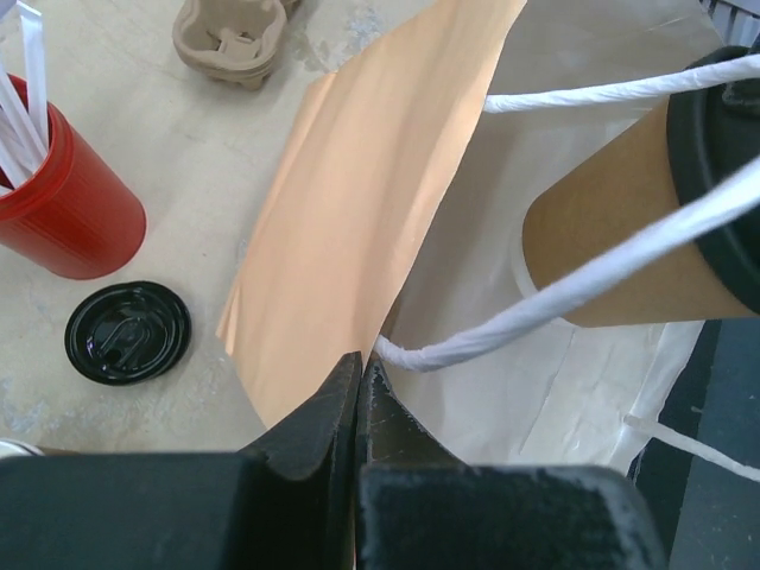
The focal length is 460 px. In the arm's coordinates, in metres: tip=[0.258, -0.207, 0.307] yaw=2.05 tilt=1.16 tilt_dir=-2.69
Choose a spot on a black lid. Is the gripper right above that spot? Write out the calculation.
Black lid: at (127, 333)
Going straight down, the gripper lands at: (358, 415)
Gap right in the picture ≈ -0.202 m
Gap up in the picture ≈ 0.067 m
Picture right, in the arm's axes = (cos(yaw), sin(yaw)) = (cos(2.05), sin(2.05)) = (-0.461, 0.887)
Picture up, in the arm's axes = (-sin(yaw), cos(yaw)) = (-0.887, -0.461)
Move = gap right × picture right + gap up × picture up = -0.202 × (-0.461, 0.887) + 0.067 × (-0.887, -0.461) = (0.034, -0.210) m
New position = tip + move = (0.258, -0.207) + (0.034, -0.210) = (0.292, -0.417) m
Length of the move = √(0.034² + (-0.210)²) = 0.213 m
Lined up (within 0.02 m)? 0.213 ≥ 0.02, so no
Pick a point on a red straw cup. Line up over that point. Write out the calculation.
Red straw cup: at (73, 219)
Going straight down, the gripper lands at: (358, 415)
Gap right in the picture ≈ -0.222 m
Gap up in the picture ≈ 0.140 m
Picture right, in the arm's axes = (cos(yaw), sin(yaw)) = (cos(2.05), sin(2.05)) = (-0.461, 0.887)
Picture up, in the arm's axes = (-sin(yaw), cos(yaw)) = (-0.887, -0.461)
Move = gap right × picture right + gap up × picture up = -0.222 × (-0.461, 0.887) + 0.140 × (-0.887, -0.461) = (-0.022, -0.261) m
New position = tip + move = (0.258, -0.207) + (-0.022, -0.261) = (0.236, -0.468) m
Length of the move = √((-0.022)² + (-0.261)²) = 0.262 m
Lined up before the move (within 0.02 m)? 0.262 ≥ 0.02, so no
